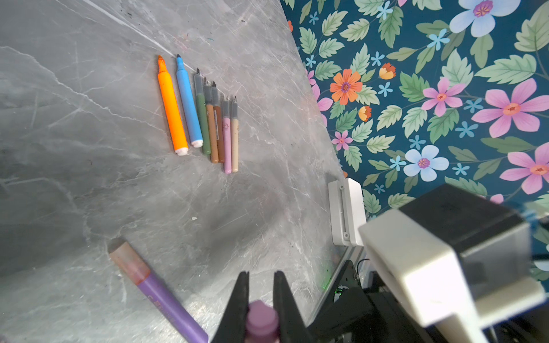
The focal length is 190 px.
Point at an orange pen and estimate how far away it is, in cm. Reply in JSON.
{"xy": [164, 79], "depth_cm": 23.6}
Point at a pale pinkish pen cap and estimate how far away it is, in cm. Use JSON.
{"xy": [262, 320], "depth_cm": 6.4}
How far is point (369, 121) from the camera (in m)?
0.544
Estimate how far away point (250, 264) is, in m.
0.272
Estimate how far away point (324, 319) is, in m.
0.131
